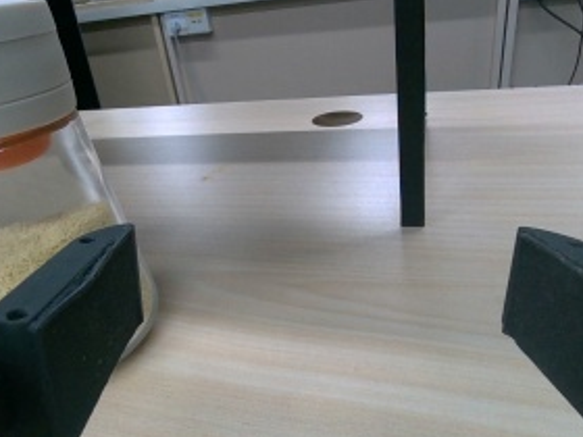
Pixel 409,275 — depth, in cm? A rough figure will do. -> 20
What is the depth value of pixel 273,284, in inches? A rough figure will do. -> 8
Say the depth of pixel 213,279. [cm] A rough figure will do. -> 21
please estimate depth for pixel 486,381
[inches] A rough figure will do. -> 6
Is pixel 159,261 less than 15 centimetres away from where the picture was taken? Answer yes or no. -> no
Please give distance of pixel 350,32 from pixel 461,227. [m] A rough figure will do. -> 1.24
